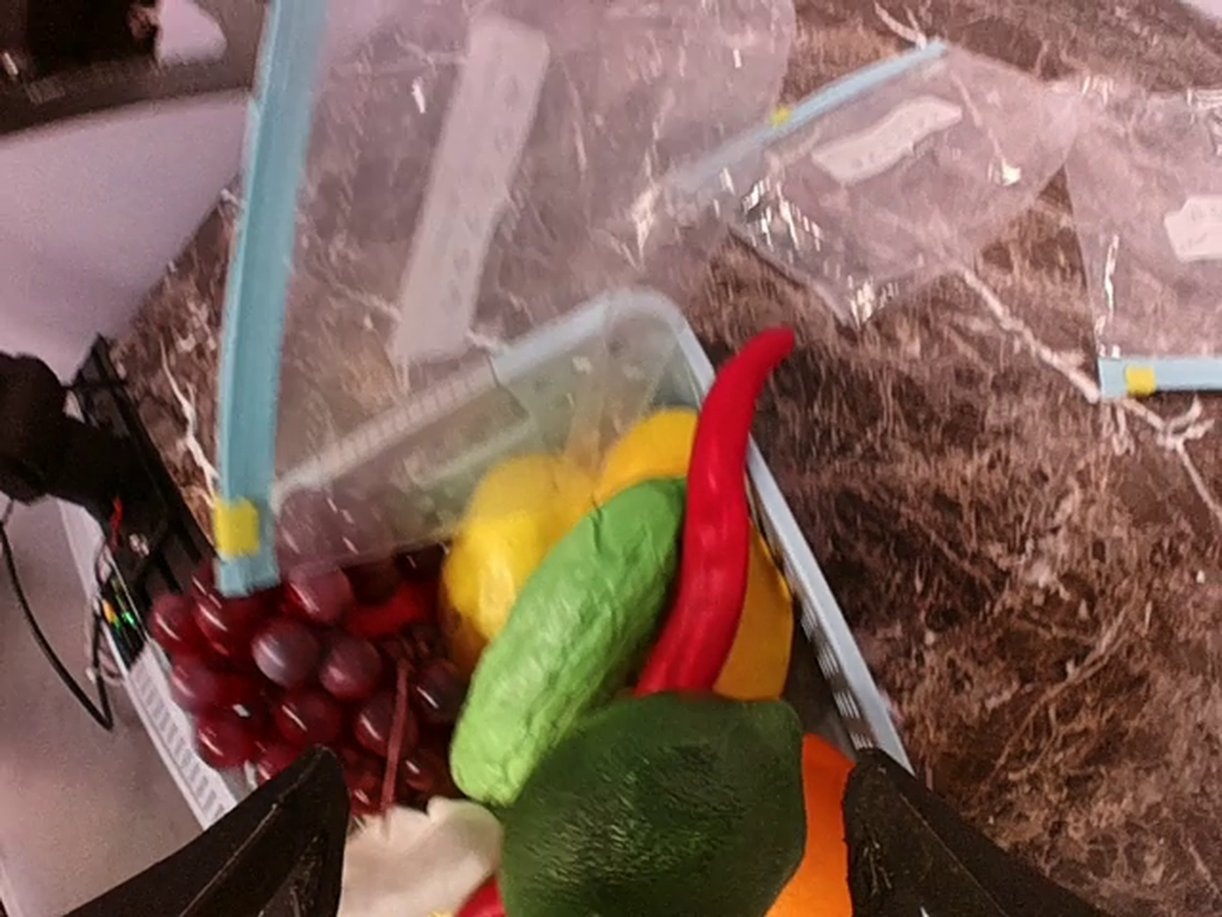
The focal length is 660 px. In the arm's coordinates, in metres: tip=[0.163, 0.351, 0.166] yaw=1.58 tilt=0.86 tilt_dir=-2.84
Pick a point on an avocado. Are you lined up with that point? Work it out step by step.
Avocado: at (663, 810)
Where the gripper would land if it went straight down: (640, 774)
Offset right in the image ~ 0.004 m
Offset up in the image ~ -0.008 m
Image right, in the arm's axes = (cos(yaw), sin(yaw)) = (cos(1.58), sin(1.58)) = (-0.009, 1.000)
Image up, in the arm's axes = (-sin(yaw), cos(yaw)) = (-1.000, -0.009)
Move = offset right * image right + offset up * image up = 0.004 * (-0.009, 1.000) + (-0.008) * (-1.000, -0.009) = (0.008, 0.004) m
Goal = tip + move = (0.163, 0.351) + (0.008, 0.004) = (0.171, 0.355) m
Distance to move = sqrt(0.008**2 + 0.004**2) = 0.009 m
Lined up (within 0.02 m)? 0.009 < 0.02, so yes
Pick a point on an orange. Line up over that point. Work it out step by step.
Orange: at (829, 879)
Where the gripper would land if it went straight down: (640, 774)
Offset right in the image ~ 0.037 m
Offset up in the image ~ -0.041 m
Image right, in the arm's axes = (cos(yaw), sin(yaw)) = (cos(1.58), sin(1.58)) = (-0.009, 1.000)
Image up, in the arm's axes = (-sin(yaw), cos(yaw)) = (-1.000, -0.009)
Move = offset right * image right + offset up * image up = 0.037 * (-0.009, 1.000) + (-0.041) * (-1.000, -0.009) = (0.041, 0.037) m
Goal = tip + move = (0.163, 0.351) + (0.041, 0.037) = (0.204, 0.388) m
Distance to move = sqrt(0.041**2 + 0.037**2) = 0.055 m
Already lined up (within 0.02 m)? 0.055 >= 0.02, so no
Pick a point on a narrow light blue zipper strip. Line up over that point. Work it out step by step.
Narrow light blue zipper strip: at (277, 119)
Where the gripper would land if it went straight down: (640, 774)
Offset right in the image ~ -0.044 m
Offset up in the image ~ 0.109 m
Image right, in the arm's axes = (cos(yaw), sin(yaw)) = (cos(1.58), sin(1.58)) = (-0.009, 1.000)
Image up, in the arm's axes = (-sin(yaw), cos(yaw)) = (-1.000, -0.009)
Move = offset right * image right + offset up * image up = -0.044 * (-0.009, 1.000) + 0.109 * (-1.000, -0.009) = (-0.109, -0.045) m
Goal = tip + move = (0.163, 0.351) + (-0.109, -0.045) = (0.054, 0.306) m
Distance to move = sqrt((-0.109)**2 + (-0.045)**2) = 0.118 m
Already lined up (within 0.02 m)? 0.118 >= 0.02, so no
